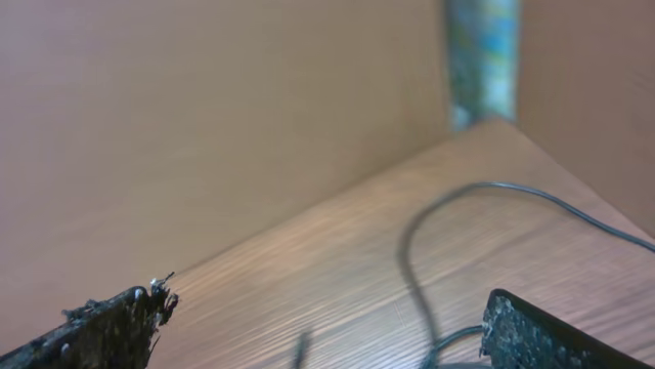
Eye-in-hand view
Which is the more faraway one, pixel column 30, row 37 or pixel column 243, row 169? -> pixel column 243, row 169
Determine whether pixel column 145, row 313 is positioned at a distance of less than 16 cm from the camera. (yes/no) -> yes
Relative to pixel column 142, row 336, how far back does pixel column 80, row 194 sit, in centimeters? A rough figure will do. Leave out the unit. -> 27
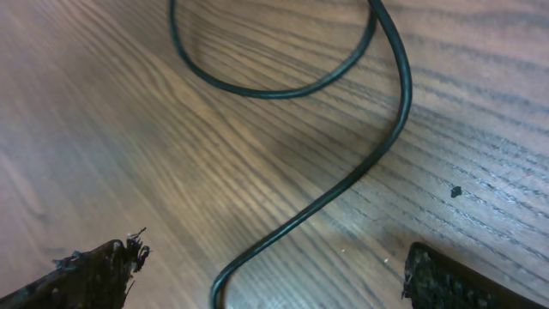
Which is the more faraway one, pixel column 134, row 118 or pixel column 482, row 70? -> pixel column 134, row 118
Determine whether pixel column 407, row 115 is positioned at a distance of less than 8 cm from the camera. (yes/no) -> no
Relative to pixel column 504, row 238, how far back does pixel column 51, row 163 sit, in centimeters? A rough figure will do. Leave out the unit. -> 12
